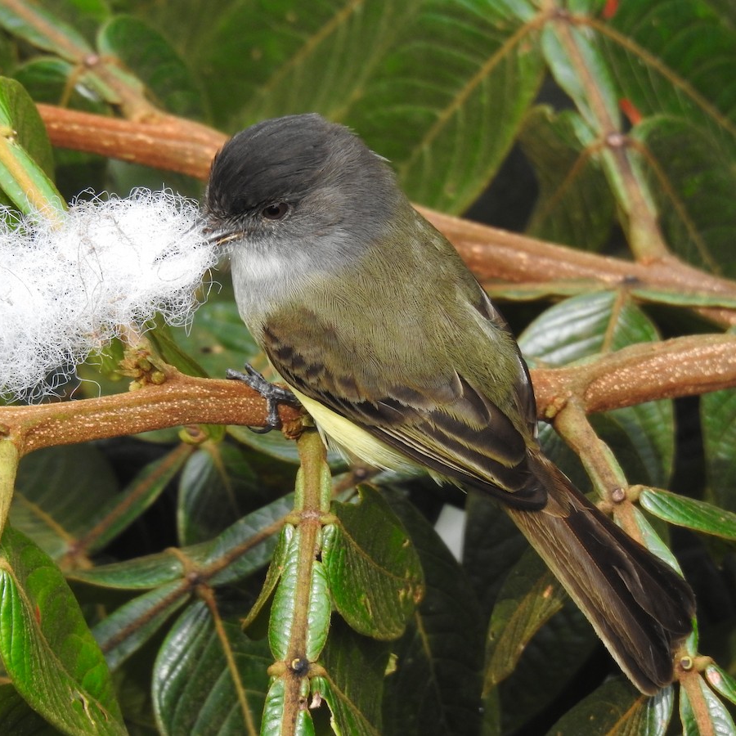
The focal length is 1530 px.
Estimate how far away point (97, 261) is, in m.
0.248
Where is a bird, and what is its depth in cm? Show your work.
Pixel: (414, 364)
Edges: (226, 144), (673, 678)
Size in the image = √((673 - 226)² + (678 - 144)²) = 696 px
True size ≈ 12.9 cm
Depth = focal length × true size / size in the image = 1530 × 12.9 / 696 = 28.4 cm
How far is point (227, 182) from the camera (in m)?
0.288
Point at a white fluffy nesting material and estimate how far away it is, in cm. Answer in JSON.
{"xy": [36, 286], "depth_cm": 24.6}
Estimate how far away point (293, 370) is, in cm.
28.4
